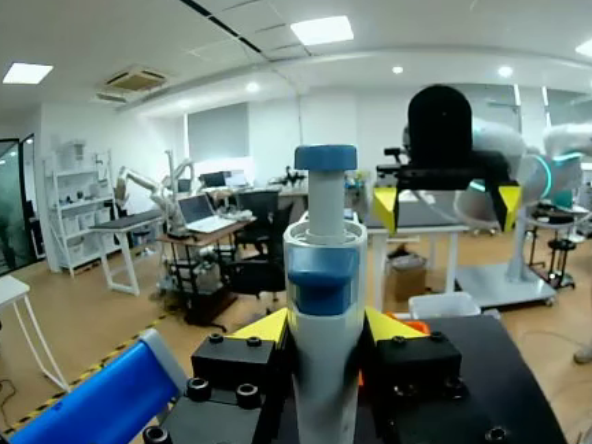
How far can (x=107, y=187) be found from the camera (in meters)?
4.174

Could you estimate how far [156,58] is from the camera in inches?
109.27

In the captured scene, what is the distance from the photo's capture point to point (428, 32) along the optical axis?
254.1 centimetres

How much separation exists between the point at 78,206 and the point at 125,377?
4.560 m

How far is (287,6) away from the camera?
2083 millimetres

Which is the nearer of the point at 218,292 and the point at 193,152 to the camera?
the point at 218,292

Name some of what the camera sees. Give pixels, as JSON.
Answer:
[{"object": "pipette", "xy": [325, 299]}]

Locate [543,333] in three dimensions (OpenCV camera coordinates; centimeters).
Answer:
(162.6, 80.5, 132.3)

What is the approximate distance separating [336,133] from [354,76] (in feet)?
3.825

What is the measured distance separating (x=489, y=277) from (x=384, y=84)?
3.913 metres

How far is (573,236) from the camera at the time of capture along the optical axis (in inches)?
104.62

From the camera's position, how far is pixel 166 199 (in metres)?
2.604

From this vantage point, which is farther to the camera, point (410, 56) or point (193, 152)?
point (193, 152)

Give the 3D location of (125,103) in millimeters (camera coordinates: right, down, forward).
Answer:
(-3063, -1998, 4186)

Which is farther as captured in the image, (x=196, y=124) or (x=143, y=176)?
(x=196, y=124)

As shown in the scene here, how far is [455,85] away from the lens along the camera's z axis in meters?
4.308

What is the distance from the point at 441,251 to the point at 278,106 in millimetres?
3939

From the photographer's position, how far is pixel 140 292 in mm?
2793
